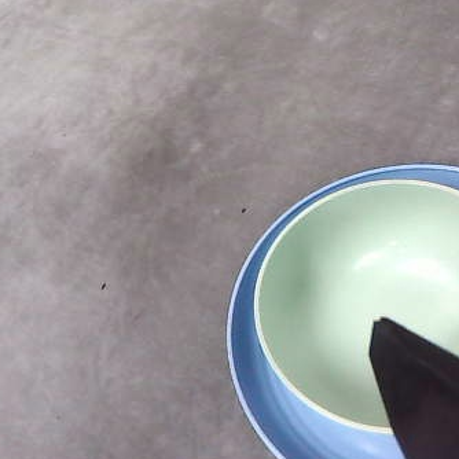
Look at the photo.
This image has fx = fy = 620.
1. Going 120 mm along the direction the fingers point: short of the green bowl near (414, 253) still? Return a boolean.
true
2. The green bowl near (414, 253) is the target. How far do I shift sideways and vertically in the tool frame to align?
160 mm to the right, then 96 mm down
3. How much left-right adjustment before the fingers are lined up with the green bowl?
160 mm to the right
